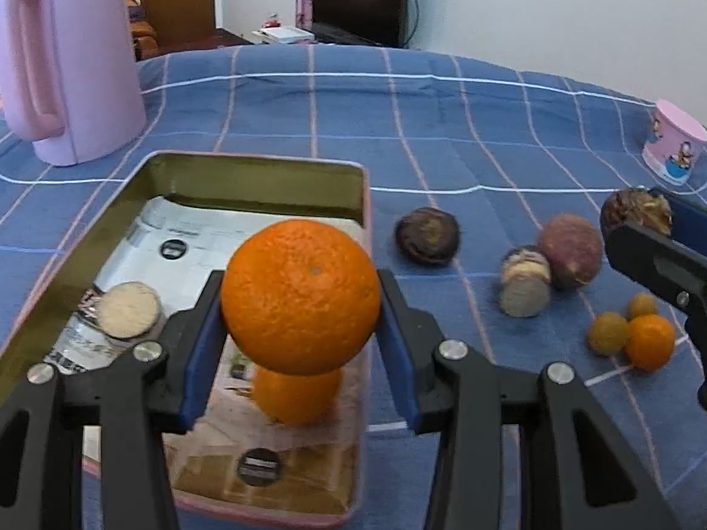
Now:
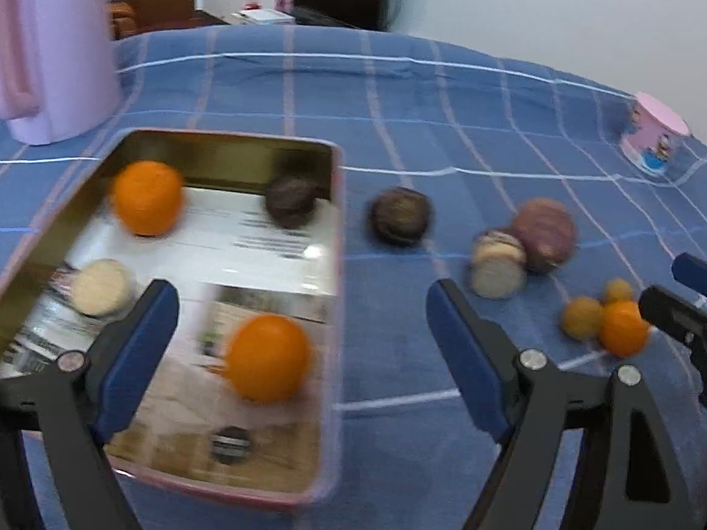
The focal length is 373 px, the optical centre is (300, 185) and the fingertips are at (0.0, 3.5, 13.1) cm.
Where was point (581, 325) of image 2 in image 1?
[607, 341]
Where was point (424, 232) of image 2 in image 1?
[452, 252]
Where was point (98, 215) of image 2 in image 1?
[124, 238]
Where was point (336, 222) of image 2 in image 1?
[365, 243]
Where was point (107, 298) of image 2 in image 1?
[135, 320]
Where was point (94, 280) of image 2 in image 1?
[121, 303]
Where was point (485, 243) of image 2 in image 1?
[513, 261]
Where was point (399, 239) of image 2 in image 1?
[427, 260]
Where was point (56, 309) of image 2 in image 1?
[83, 331]
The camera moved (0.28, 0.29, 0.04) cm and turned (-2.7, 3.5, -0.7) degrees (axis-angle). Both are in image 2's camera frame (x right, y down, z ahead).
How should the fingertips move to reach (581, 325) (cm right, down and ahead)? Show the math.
Same point in image 1: (607, 341)
Lens distortion: too large to triangulate
Depth ~ 15.8 cm
Right of the camera ~ 16.1 cm
Down from the camera ~ 8.1 cm
Offset = (right, down, depth) - fingertips = (16.1, 8.1, 15.8) - (0.0, 3.5, 13.1) = (16.1, 4.6, 2.7) cm
Between the fingers? no
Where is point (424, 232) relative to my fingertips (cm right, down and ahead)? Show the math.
Same point in image 1: (452, 252)
Lens distortion: small
Corrected for the turn = (452, 252) rotated by (2.7, -3.5, 0.7) degrees = (424, 234)
Parallax in y = 234 - 232 = 2 px, too small to triangulate
Depth ~ 22.1 cm
Right of the camera ~ 7.7 cm
Down from the camera ~ 2.9 cm
Offset = (right, down, depth) - fingertips = (7.7, 2.9, 22.1) - (0.0, 3.5, 13.1) = (7.7, -0.6, 9.0) cm
Between the fingers? no
